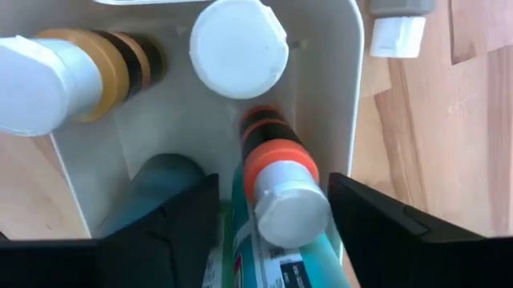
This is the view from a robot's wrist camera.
- Does the paint bottle at column 287, row 199 fit in 2 cm of space side to side? Return a boolean.
= False
- I'd like the distance from the camera to the paint bottle at column 287, row 199. Report lengths in centimeters. Just the number.
= 9.2
- The white cap at column 239, row 48 is how far from the camera (centimeters)? Just the number.
= 7.1
- If you measured straight from the paint bottle at column 287, row 199 to the white cap at column 239, row 48 with a ruler, what would you get (centimeters)? Just the number.
= 5.3
